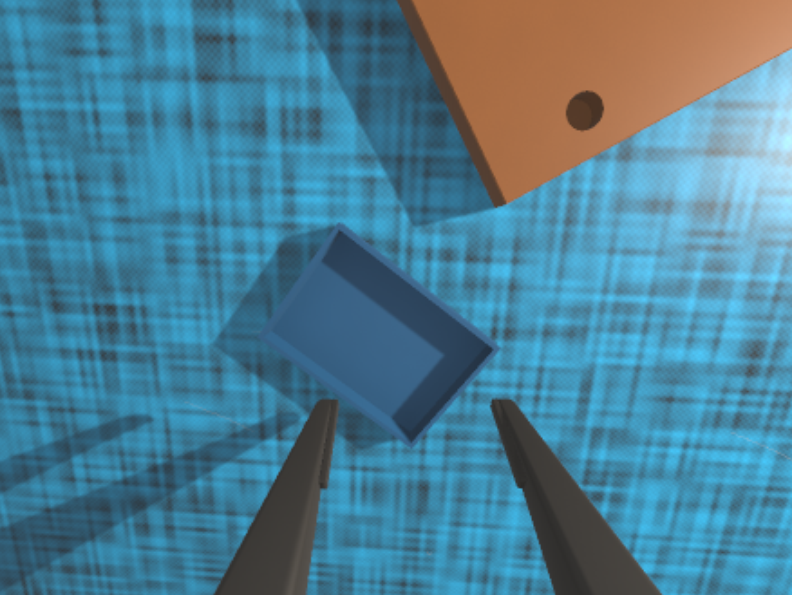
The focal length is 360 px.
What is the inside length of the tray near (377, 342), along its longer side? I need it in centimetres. 8 centimeters
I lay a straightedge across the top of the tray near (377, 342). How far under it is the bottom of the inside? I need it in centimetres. 1 centimeter
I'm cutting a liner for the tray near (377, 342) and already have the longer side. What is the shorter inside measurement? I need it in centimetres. 5 centimeters
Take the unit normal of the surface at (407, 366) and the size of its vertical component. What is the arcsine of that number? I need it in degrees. 90 deg
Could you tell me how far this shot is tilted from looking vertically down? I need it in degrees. 9 deg
